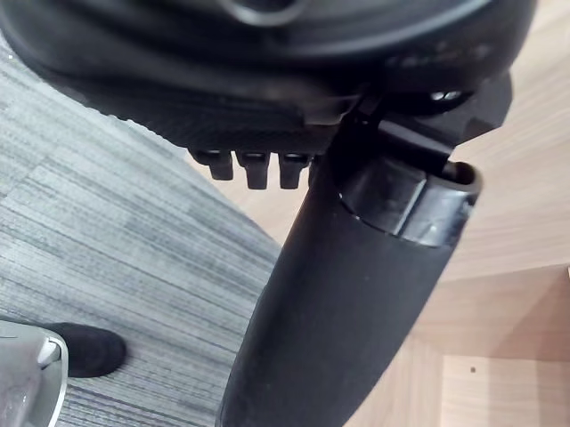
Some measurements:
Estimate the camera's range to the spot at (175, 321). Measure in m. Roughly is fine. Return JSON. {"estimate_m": 0.47}
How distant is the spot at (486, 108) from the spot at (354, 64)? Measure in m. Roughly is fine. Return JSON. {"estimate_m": 0.04}
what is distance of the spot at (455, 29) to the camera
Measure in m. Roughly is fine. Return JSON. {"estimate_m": 0.04}
